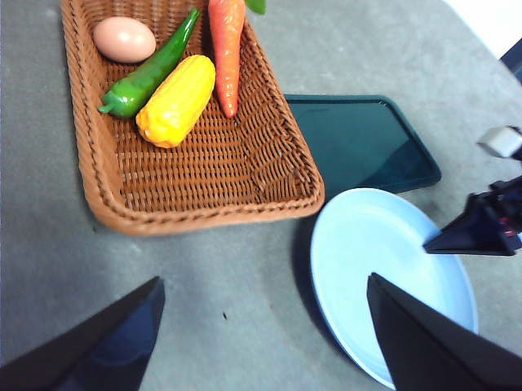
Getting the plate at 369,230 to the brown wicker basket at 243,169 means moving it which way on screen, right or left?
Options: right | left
left

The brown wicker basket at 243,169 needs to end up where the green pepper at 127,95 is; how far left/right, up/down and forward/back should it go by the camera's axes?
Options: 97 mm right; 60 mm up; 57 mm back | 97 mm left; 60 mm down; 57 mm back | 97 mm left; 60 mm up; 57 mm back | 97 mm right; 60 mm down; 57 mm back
97 mm left; 60 mm up; 57 mm back

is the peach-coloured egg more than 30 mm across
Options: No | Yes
Yes

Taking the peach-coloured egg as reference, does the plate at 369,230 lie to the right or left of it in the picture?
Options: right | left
right

